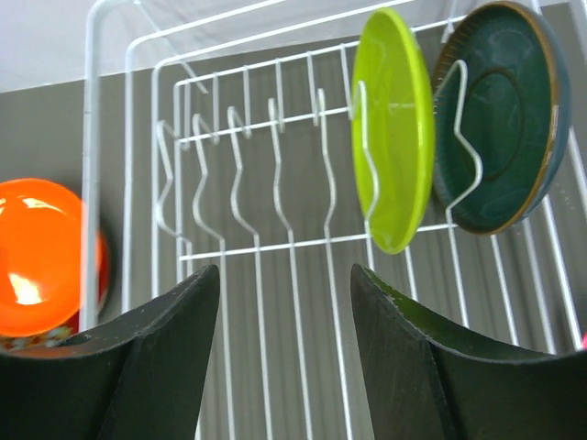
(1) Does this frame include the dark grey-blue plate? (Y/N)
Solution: Y
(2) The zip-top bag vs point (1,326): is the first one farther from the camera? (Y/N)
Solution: I don't see the zip-top bag anywhere in the frame.
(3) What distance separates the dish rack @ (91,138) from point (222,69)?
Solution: ~16.0 cm
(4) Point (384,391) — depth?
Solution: 9.8 cm.
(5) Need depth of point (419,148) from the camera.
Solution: Somewhere near 17.0 cm.
